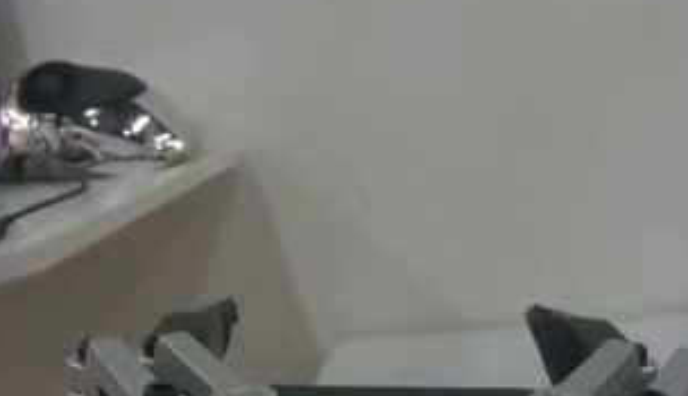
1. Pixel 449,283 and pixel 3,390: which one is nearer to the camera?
pixel 449,283
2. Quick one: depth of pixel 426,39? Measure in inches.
27.5
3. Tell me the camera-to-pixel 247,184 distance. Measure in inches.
30.5
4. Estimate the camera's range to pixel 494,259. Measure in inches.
28.3
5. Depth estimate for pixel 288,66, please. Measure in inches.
29.1
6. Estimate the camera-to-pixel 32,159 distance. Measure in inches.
29.0
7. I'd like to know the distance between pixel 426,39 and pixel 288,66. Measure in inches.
5.6
